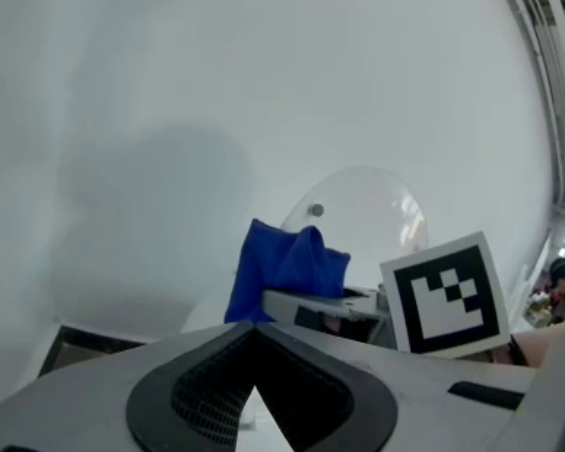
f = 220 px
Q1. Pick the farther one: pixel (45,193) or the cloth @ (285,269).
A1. pixel (45,193)

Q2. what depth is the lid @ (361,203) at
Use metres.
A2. 0.307

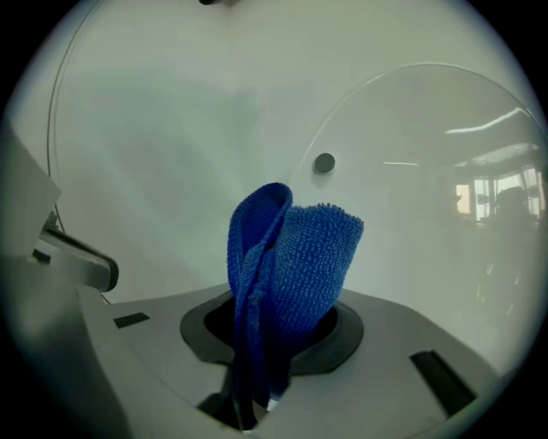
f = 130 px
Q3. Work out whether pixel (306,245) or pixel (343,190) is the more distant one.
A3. pixel (343,190)

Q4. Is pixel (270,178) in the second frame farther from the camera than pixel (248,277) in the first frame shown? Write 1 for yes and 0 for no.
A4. 1

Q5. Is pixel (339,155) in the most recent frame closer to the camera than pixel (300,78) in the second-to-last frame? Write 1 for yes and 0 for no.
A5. 1

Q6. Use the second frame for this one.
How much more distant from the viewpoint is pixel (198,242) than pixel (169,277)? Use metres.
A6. 0.097

